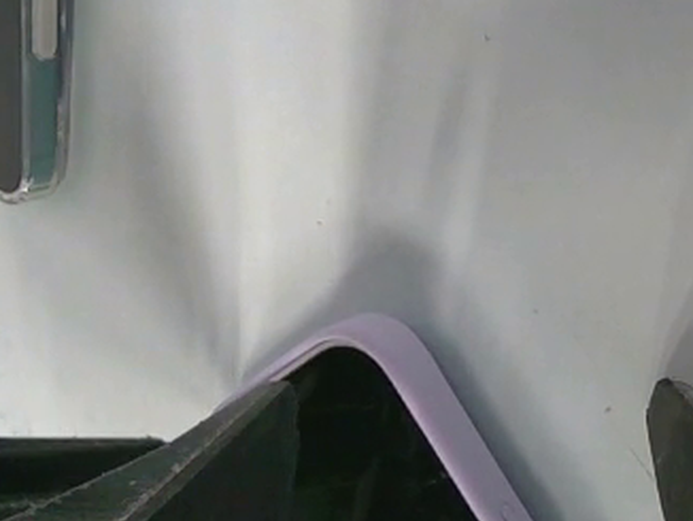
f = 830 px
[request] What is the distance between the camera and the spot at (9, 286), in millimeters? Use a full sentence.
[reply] The spot at (9, 286) appears at a camera distance of 270 mm.
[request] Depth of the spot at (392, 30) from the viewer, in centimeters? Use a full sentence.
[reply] The spot at (392, 30) sits 16.1 cm from the camera.
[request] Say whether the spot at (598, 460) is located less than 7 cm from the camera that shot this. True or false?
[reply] False
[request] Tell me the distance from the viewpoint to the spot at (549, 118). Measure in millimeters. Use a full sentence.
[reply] Measured from the camera, the spot at (549, 118) is 144 mm away.
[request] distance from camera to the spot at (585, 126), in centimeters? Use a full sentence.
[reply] From the lens, the spot at (585, 126) is about 14.1 cm away.
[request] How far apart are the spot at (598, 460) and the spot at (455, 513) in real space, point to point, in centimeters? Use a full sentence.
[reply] The vector from the spot at (598, 460) to the spot at (455, 513) has a length of 3.1 cm.
